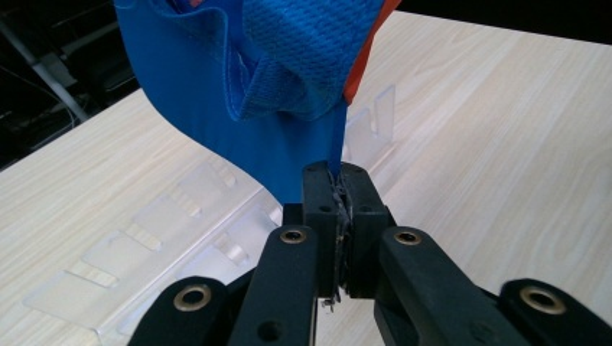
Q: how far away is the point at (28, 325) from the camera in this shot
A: Approximately 25.7 centimetres
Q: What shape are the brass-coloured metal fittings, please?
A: They are round, like small rings.
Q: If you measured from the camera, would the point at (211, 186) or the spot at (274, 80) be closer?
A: The spot at (274, 80)
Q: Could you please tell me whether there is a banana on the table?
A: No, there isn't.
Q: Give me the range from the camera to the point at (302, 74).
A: Approximately 9.1 centimetres
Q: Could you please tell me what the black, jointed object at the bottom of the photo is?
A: It is a gripper with two jaws.
